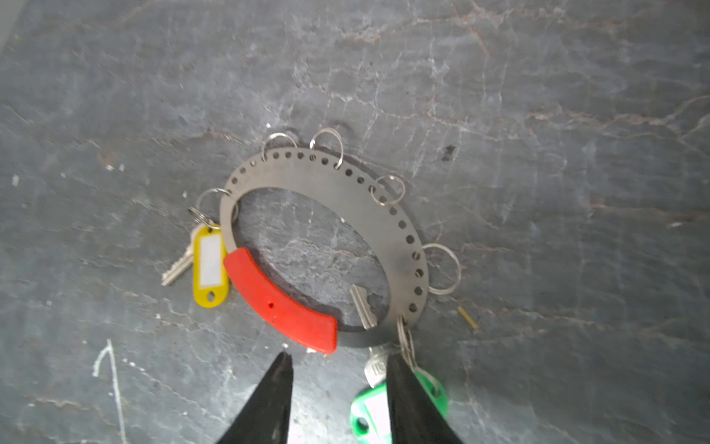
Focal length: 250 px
Tell me the distance from the viewpoint to the green key @ (365, 417). Round it. 12 centimetres
The point at (258, 233) and the point at (414, 158): which is further from the camera? the point at (258, 233)
I want to know how far the green key @ (365, 417) is from the point at (314, 336). Round it. 4 centimetres
Tell which is farther away: the point at (509, 162) or the point at (134, 79). the point at (134, 79)
Along the viewing direction, how far away is the point at (314, 336)? Round it. 13 centimetres
How far does the point at (598, 237) sit from the point at (414, 158)? Round it. 9 centimetres
Is the separation between the point at (426, 232) and the camera under 10 centimetres? Return a boolean. false
